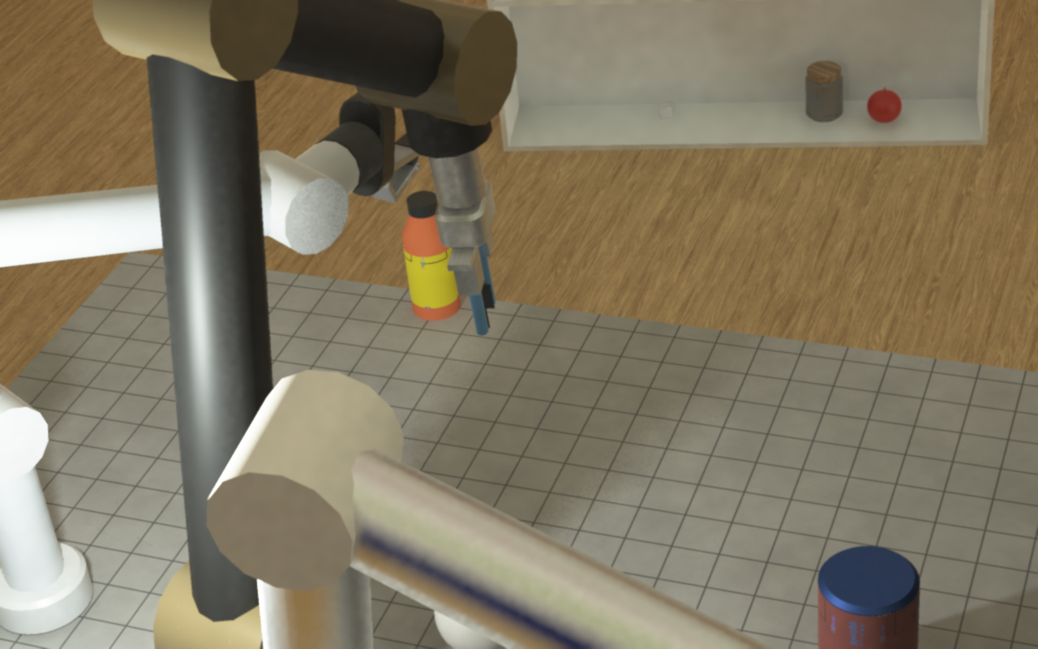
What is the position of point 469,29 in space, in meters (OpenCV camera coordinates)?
(-0.037, -0.216, 1.460)

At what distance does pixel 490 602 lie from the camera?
1.12 metres

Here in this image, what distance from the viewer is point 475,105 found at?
1.49 meters

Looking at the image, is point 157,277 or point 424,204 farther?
point 157,277

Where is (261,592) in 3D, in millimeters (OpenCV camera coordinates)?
(-159, 165, 1226)

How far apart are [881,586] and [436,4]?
21.32 inches

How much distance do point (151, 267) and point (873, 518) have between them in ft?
2.75

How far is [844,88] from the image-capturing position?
367.4 cm

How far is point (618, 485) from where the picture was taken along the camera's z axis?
173.6 cm

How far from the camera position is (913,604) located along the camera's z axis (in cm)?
144.2

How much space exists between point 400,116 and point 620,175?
50.0 cm

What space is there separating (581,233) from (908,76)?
2.335ft

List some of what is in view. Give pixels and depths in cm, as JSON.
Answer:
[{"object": "bottle", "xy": [428, 261], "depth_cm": 192.7}]

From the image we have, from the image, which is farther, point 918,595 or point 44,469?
point 44,469

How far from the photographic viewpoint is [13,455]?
5.099ft

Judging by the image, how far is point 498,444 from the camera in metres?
1.80

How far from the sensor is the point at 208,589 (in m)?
1.42

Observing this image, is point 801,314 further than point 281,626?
Yes
